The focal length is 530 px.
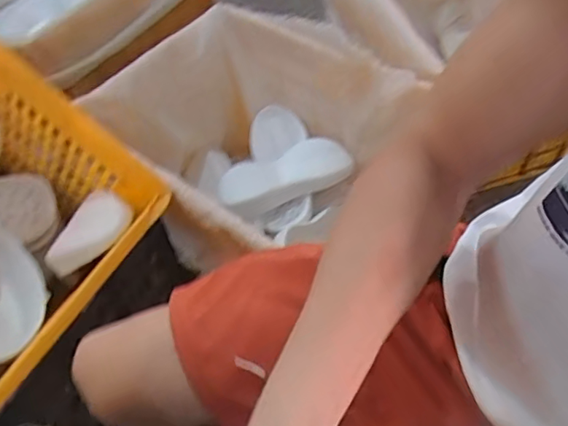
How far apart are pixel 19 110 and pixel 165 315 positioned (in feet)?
1.39

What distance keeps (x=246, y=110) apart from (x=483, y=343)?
3.398 feet

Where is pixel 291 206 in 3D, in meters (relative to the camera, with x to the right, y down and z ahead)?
(0.016, -0.015, 1.189)

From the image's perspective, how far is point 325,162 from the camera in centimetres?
120.2

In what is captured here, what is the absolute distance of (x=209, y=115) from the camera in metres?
1.27

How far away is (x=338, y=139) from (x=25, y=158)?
646 mm

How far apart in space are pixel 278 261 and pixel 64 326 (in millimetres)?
279

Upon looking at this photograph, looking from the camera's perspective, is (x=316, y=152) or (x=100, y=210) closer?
(x=100, y=210)

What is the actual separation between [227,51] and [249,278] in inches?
32.33

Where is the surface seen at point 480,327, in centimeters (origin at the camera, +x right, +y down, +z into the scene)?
(15.3, 8.9, 41.5)

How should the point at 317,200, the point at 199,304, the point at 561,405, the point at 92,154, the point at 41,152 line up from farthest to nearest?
1. the point at 317,200
2. the point at 41,152
3. the point at 92,154
4. the point at 199,304
5. the point at 561,405

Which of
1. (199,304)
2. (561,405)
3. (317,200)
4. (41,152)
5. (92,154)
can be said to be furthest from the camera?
(317,200)

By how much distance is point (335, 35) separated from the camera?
3.559 feet

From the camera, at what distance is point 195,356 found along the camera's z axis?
0.49 m

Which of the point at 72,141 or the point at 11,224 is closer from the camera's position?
the point at 72,141

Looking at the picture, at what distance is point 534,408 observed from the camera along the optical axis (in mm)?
359

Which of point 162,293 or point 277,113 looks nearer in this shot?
point 162,293

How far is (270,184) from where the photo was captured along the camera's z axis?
117.4 cm

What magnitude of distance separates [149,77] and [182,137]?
173 millimetres

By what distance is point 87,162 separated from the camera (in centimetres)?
78.0

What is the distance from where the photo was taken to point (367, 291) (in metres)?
0.33

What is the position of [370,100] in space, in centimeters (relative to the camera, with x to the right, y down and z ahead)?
(17.1, -22.2, 105.3)

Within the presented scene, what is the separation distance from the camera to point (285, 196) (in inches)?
46.62
